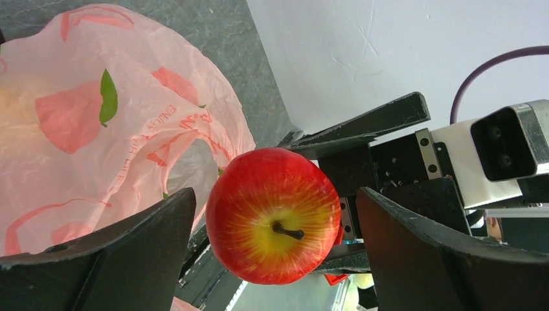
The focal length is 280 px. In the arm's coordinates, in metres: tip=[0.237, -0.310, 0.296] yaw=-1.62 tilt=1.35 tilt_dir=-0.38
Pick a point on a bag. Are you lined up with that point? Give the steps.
Bag: pixel (119, 102)
Where the gripper would land if lowered vertically: (275, 191)
Gap right in the picture ≈ -0.017 m
Gap up in the picture ≈ 0.090 m
Picture right, in the arm's axes = (cos(yaw), sin(yaw)) = (cos(-1.62), sin(-1.62)) = (-0.049, -0.999)
Picture up, in the arm's axes = (-sin(yaw), cos(yaw)) = (0.999, -0.049)
Move = gap right × picture right + gap up × picture up = -0.017 × (-0.049, -0.999) + 0.090 × (0.999, -0.049) = (0.091, 0.013) m
Goal = tip + move = (0.237, -0.310) + (0.091, 0.013) = (0.328, -0.297) m
Length of the move = √(0.091² + 0.013²) = 0.092 m
Lined up (within 0.02 m)? 0.092 ≥ 0.02, so no
